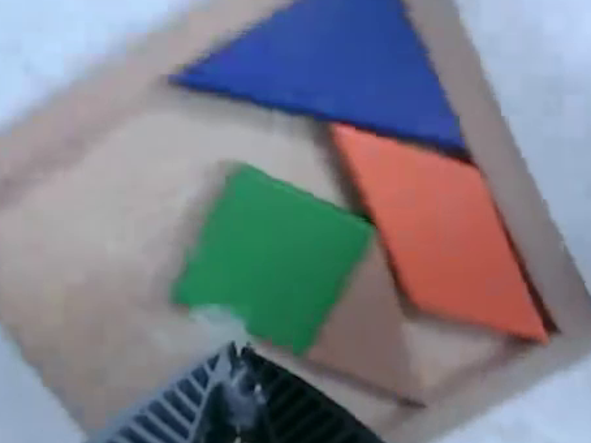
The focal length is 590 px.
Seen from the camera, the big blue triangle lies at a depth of five inches.
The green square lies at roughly five inches from the camera.
